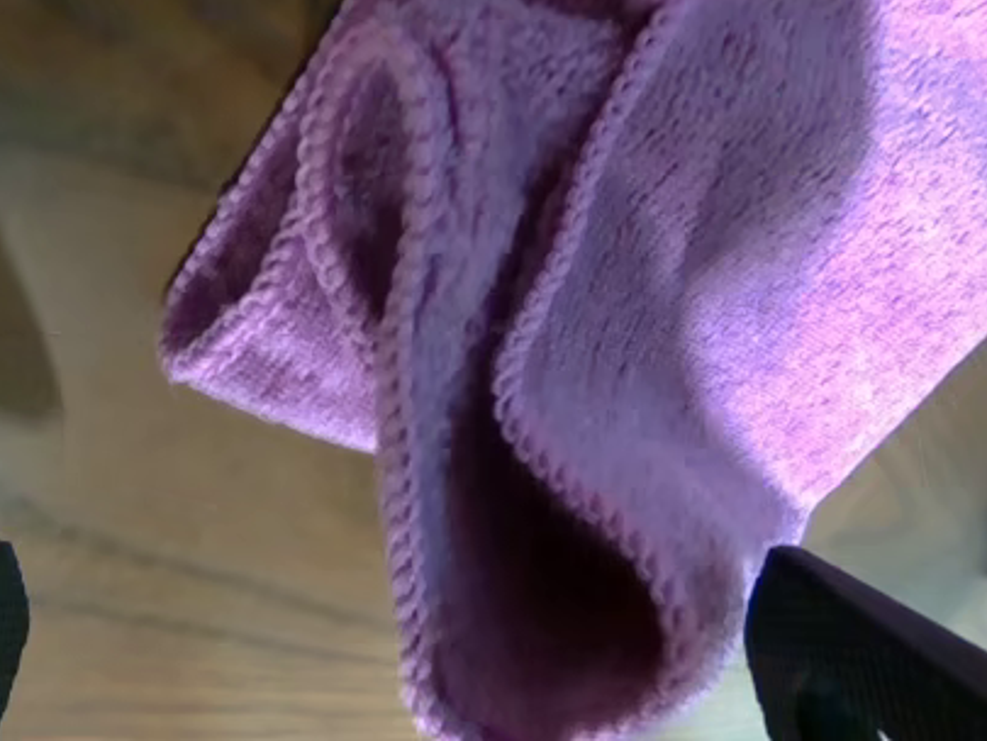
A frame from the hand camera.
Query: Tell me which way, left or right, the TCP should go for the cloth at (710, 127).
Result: Right.
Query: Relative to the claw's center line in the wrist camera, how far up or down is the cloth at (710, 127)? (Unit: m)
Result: 0.047m up.
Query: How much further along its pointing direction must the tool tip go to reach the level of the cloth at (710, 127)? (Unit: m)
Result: 0.033m.
